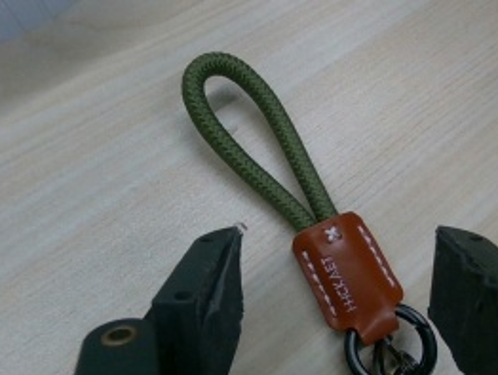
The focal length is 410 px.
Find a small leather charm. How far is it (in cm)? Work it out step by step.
Pixel: (348, 275)
Opposite edges: (322, 221), (379, 337)
Size in pixels = sqrt((379 - 322)^2 + (337 - 221)^2) = 129 px
True size: about 3.9 cm
Depth = focal length * true size / size in pixels = 410 * 3.9 / 129 = 12.4 cm
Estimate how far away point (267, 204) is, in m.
0.140
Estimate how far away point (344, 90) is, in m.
0.155
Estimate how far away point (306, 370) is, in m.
0.129
